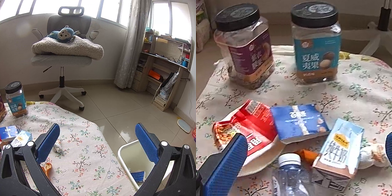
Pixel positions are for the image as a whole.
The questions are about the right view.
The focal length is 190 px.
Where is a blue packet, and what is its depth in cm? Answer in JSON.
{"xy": [298, 122], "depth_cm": 29.2}
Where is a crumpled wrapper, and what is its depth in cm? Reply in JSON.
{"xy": [371, 154], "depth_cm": 26.0}
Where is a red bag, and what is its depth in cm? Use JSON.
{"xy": [247, 129], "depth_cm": 28.5}
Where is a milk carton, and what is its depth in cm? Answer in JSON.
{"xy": [340, 151], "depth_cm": 25.6}
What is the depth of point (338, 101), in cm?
38.3
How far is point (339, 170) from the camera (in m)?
0.21
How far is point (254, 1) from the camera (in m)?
1.16
